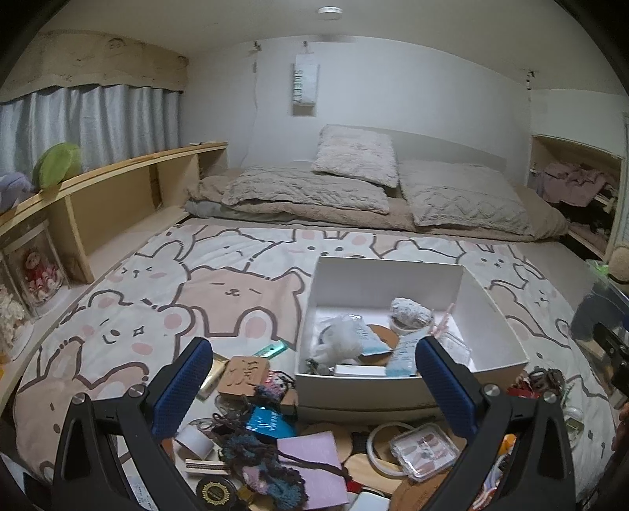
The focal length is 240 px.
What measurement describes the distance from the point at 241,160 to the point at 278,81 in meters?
0.509

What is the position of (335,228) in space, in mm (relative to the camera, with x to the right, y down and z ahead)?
(89, -151, 885)

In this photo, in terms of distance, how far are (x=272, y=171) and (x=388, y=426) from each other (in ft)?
3.171

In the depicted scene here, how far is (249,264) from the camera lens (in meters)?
0.658

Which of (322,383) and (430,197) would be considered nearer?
(322,383)

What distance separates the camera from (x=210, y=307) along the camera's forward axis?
0.489 meters

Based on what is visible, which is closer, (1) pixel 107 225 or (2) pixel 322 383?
(2) pixel 322 383

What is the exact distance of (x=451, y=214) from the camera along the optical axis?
0.868 m

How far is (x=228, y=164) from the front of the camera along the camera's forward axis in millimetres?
1281

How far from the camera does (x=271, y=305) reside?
20.18 inches

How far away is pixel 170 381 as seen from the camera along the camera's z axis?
7.0cm

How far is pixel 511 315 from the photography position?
1.457ft

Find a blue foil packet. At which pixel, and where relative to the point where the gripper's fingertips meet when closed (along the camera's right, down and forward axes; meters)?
(267, 425), offset (-0.053, 0.153, 0.113)

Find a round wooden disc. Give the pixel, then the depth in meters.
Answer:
[383, 334], 0.416 meters

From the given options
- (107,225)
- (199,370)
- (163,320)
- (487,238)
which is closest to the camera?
(199,370)

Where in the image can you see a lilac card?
(322, 489)

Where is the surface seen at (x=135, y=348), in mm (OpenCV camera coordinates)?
(-330, 147, 344)

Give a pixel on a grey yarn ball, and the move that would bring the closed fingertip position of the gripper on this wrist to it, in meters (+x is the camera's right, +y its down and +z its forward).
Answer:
(409,313), offset (0.182, 0.046, 0.288)

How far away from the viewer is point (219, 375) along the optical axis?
1.044ft

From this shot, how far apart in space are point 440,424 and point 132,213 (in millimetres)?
1244

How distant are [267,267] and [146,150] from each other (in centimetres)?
95.9

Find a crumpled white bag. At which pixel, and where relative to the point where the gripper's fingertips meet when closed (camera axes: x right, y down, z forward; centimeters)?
(340, 338), offset (3.9, 5.8, 18.4)

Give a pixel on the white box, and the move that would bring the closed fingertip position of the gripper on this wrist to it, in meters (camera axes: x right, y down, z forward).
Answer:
(397, 397), offset (0.098, 0.111, 0.104)
